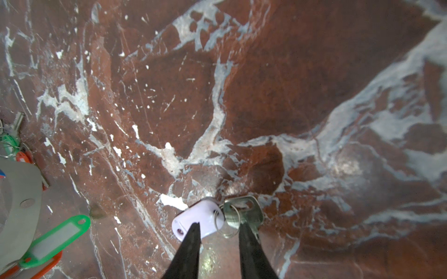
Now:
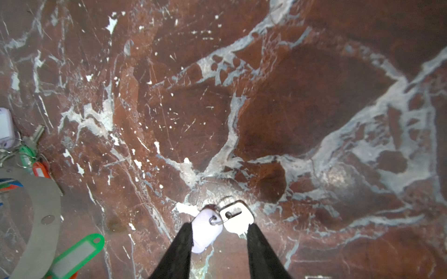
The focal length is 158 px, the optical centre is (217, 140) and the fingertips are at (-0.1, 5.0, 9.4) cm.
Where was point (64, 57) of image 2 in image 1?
[33, 33]
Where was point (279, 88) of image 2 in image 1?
[274, 47]
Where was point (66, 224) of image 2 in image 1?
[55, 216]
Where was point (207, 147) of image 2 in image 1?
[190, 129]
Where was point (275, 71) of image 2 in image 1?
[268, 24]
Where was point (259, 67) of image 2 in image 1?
[248, 22]
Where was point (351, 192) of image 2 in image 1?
[368, 180]
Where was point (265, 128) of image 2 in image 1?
[258, 101]
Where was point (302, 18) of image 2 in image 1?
out of view
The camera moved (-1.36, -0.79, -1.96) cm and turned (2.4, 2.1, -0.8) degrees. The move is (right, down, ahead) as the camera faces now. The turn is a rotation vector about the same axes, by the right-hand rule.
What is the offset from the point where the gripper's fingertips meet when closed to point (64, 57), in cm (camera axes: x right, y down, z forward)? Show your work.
Same point in image 1: (33, 33)
Lens distortion: small
With the camera's turn undone = (33, 33) rotated by (-2.4, -2.1, 0.8) degrees = (26, 35)
Parallax in x = 26 - 64 = -38 px
Pixels from centre = 26 - 217 = -191 px
Depth = (focal length * move right - pixels from centre * move ahead) / parallax = (158 * (-1.36) - (-191) * (-1.96)) / (-38) = (-214.88 - 374.36) / (-38) = -589.24 / (-38) = 15.5 cm
Right of the camera: about -15.0 cm
Down from the camera: about -7.7 cm
Offset = (right, down, depth) - fingertips = (-15.0, -7.7, 15.5) - (-0.1, 5.0, 9.4) = (-14.9, -12.7, 6.1) cm
Is that point where the fingertips would close? no
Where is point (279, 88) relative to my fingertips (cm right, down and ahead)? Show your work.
Same point in image 1: (274, 47)
Lens distortion: small
With the camera's turn undone = (274, 47) rotated by (-2.4, -2.1, 0.8) degrees = (268, 58)
Parallax in y = 58 - 88 = -30 px
Pixels from centre = 58 - 140 = -82 px
Depth = (focal length * move down - pixels from centre * move ahead) / parallax = (158 * (-0.79) - (-82) * (-1.96)) / (-30) = (-124.82 - 160.72) / (-30) = -285.54 / (-30) = 9.5 cm
Right of the camera = (x - centre x) * depth / focal length = (279 - 217) * 9.5 / 158 = 3.7 cm
Down from the camera = (y - centre y) * depth / focal length = (88 - 140) * 9.5 / 158 = -3.1 cm
Offset = (right, down, depth) - fingertips = (3.7, -3.1, 9.5) - (-0.1, 5.0, 9.4) = (3.8, -8.1, 0.1) cm
Is that point where the fingertips would close? no
